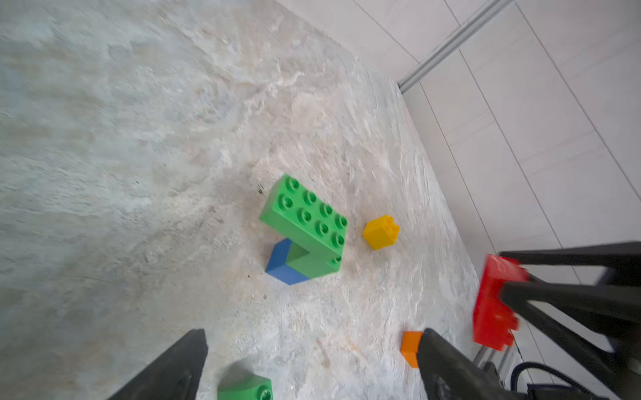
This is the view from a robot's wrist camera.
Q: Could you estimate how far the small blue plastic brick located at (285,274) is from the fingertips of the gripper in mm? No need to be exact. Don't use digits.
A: One hundred nineteen millimetres.
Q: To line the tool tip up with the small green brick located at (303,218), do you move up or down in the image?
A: Up.
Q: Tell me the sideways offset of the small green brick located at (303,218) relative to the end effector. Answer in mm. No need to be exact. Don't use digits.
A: Five millimetres to the left.
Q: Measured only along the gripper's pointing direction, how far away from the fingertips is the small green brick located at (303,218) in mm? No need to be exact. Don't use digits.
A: Sixty-seven millimetres.
